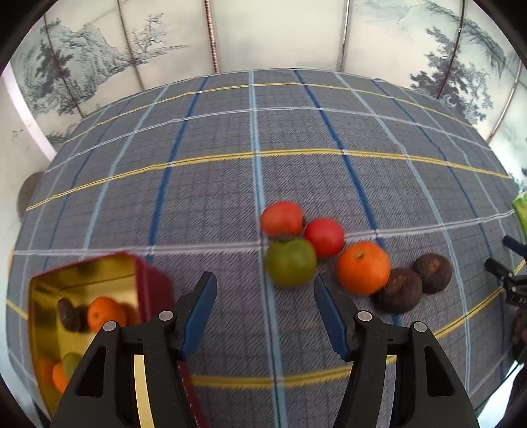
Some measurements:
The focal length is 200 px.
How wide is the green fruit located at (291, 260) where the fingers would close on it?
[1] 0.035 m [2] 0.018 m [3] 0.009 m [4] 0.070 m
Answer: 1
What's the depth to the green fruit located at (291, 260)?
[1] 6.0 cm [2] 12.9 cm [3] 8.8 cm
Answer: 2
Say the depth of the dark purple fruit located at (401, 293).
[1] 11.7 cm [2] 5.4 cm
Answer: 1
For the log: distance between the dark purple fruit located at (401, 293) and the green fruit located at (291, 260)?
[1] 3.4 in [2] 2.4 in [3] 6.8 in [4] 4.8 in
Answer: 1
